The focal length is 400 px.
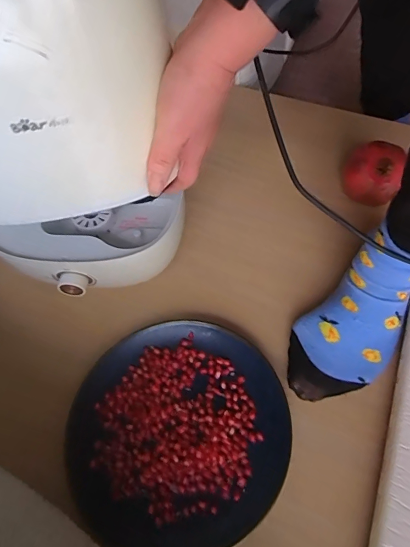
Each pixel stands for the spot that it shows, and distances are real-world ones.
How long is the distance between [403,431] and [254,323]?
0.174 m

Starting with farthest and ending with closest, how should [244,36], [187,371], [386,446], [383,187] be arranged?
[383,187] > [187,371] > [386,446] > [244,36]

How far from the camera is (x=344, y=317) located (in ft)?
1.317

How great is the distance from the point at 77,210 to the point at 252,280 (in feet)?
0.761

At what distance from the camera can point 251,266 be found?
0.491 m

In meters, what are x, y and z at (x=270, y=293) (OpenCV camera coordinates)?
(0.077, 0.023, 0.471)

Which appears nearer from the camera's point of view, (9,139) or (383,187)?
(9,139)

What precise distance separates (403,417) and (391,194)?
10.15 inches

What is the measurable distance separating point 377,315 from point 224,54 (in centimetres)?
28.7

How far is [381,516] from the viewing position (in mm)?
341

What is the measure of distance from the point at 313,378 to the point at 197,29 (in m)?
0.318

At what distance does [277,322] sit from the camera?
17.71 inches

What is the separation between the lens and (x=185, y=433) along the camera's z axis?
387 millimetres

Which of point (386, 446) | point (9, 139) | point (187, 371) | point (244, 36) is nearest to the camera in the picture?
point (244, 36)

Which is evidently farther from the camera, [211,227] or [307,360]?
[211,227]

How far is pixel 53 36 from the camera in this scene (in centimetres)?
28.1

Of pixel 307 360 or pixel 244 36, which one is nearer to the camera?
pixel 244 36

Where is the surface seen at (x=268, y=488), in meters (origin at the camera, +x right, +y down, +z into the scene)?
(0.056, 0.189, 0.361)

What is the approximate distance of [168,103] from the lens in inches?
11.13

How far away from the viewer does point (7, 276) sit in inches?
19.25

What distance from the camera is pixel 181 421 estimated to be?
1.292 feet

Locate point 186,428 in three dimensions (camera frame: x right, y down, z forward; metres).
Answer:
(-0.017, 0.146, 0.387)

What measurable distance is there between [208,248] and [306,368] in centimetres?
18.7
